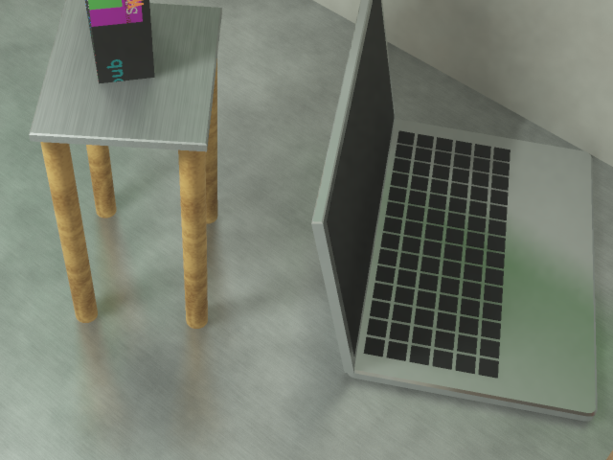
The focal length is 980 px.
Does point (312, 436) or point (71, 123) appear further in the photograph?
point (312, 436)

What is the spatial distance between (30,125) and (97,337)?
0.854ft

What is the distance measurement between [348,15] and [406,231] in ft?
1.03

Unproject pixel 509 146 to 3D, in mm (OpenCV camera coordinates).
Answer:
(200, -83, 966)

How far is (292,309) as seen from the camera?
840mm

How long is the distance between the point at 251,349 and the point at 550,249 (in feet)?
0.95

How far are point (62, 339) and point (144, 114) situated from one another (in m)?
0.24

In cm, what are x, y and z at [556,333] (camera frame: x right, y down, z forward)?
(21.2, 8.7, 82.9)

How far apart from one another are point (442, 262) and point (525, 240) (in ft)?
0.28

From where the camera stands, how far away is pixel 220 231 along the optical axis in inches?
34.97

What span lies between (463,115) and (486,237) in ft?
0.56

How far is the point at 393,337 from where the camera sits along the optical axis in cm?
81.3

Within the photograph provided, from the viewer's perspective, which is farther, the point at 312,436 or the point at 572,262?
the point at 572,262

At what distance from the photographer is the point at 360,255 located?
802 mm

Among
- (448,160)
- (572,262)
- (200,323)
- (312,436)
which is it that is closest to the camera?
(312,436)

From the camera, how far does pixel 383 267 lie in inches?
33.81

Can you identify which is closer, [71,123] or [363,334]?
[71,123]

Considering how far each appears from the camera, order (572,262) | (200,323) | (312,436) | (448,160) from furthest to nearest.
(448,160), (572,262), (200,323), (312,436)

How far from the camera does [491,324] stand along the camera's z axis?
0.83 meters

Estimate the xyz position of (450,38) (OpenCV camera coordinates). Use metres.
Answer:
(0.149, -0.198, 1.011)

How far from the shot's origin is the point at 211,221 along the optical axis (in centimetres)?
89.2

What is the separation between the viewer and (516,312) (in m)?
0.84

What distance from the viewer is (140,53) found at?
2.155ft
